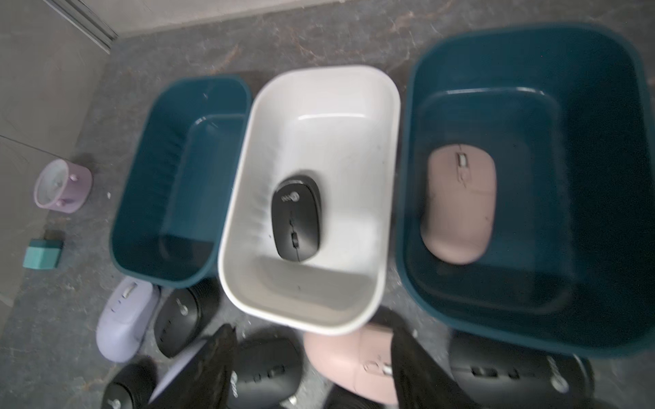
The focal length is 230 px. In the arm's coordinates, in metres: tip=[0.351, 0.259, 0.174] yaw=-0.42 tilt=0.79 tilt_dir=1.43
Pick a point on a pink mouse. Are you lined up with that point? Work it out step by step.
Pink mouse: at (353, 362)
Where the gripper would land if lowered vertically: (356, 301)
Error right in the picture ≈ -0.002 m
Error up in the picture ≈ -0.046 m
Picture right, in the arm's axes = (cos(yaw), sin(yaw)) = (cos(-0.42), sin(-0.42)) = (0.913, -0.408)
Picture up, in the arm's axes = (-sin(yaw), cos(yaw)) = (0.408, 0.913)
Move = error right × picture right + error up × picture up = -0.002 × (0.913, -0.408) + (-0.046) × (0.408, 0.913) = (-0.021, -0.041) m
Goal = tip + move = (0.351, 0.259) + (-0.021, -0.041) = (0.330, 0.218) m
Length of the move = √((-0.021)² + (-0.041)²) = 0.046 m
Lined up (within 0.02 m)? 0.046 ≥ 0.02, so no
